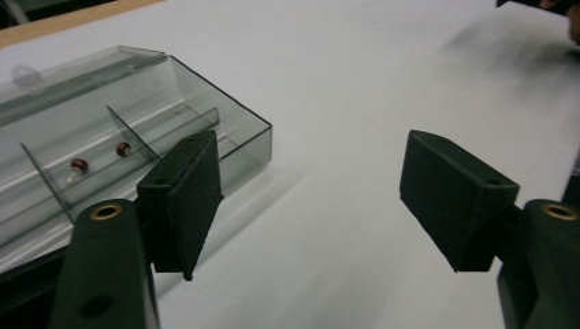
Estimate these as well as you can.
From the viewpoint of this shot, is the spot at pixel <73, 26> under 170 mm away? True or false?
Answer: false
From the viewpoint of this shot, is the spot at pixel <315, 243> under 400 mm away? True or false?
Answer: true
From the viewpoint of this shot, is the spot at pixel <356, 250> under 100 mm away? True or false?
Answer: false
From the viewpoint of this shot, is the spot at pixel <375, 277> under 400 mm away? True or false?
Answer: true
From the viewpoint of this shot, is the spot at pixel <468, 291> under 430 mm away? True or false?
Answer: true
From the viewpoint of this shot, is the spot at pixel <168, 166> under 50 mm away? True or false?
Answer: false
